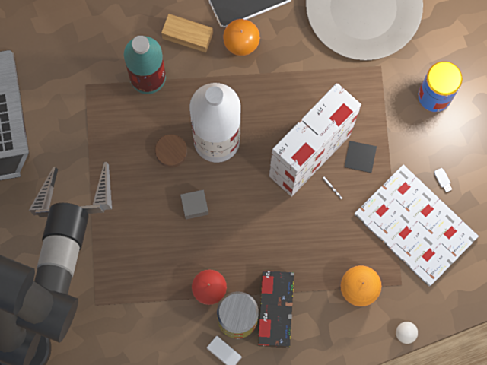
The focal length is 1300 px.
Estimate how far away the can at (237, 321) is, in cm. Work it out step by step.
Actual span ≈ 8.6 cm
Endpoints: (237, 292), (237, 338)
Apparent span = 338 − 292 = 46 px
Distance = focal length × actual span / apparent span = 1300 × 8.6 / 46 = 243.0 cm
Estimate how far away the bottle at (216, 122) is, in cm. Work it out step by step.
Actual span ≈ 8.6 cm
Endpoints: (192, 122), (240, 122)
Apparent span = 240 − 192 = 48 px
Distance = focal length × actual span / apparent span = 1300 × 8.6 / 48 = 232.9 cm
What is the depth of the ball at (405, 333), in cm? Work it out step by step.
Actual span ≈ 3.8 cm
Endpoints: (399, 340), (414, 325)
Apparent span = √((414 − 399)² + (340 − 325)²) = 21 px
Distance = focal length × actual span / apparent span = 1300 × 3.8 / 21 = 235.2 cm
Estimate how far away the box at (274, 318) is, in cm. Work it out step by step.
Actual span ≈ 13.8 cm
Endpoints: (273, 347), (278, 272)
Apparent span = √((278 − 273)² + (347 − 272)²) = 75 px
Distance = focal length × actual span / apparent span = 1300 × 13.8 / 75 = 239.2 cm
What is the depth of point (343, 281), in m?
2.380
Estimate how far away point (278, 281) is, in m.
2.391
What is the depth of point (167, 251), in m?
2.440
